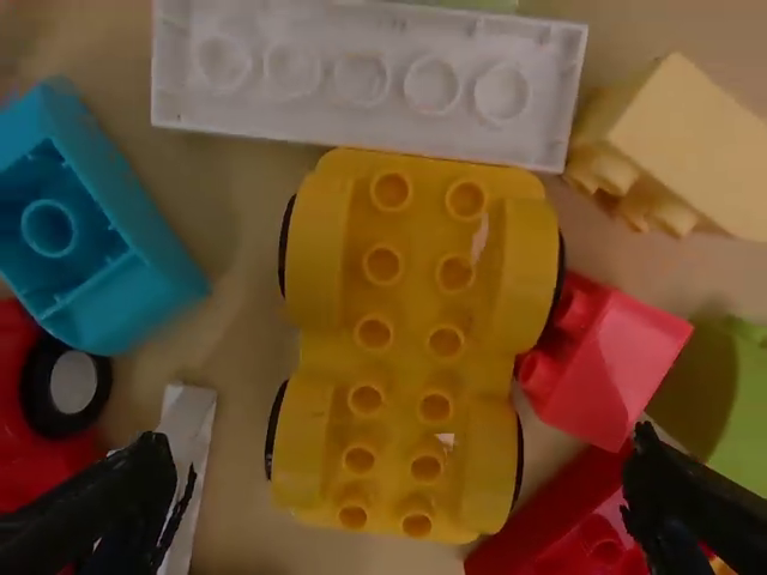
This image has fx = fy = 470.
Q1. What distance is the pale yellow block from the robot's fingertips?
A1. 3.4 inches

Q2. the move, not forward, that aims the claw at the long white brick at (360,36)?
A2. Left 0.3 inches / up 3.1 inches

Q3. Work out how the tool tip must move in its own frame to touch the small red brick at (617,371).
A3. Right 1.9 inches / up 0.4 inches / forward 0.6 inches

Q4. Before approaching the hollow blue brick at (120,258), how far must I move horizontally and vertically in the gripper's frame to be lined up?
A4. Left 2.5 inches / up 1.3 inches

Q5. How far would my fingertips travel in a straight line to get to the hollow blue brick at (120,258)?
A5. 3.1 inches

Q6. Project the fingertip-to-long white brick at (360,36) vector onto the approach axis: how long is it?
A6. 2.0 inches

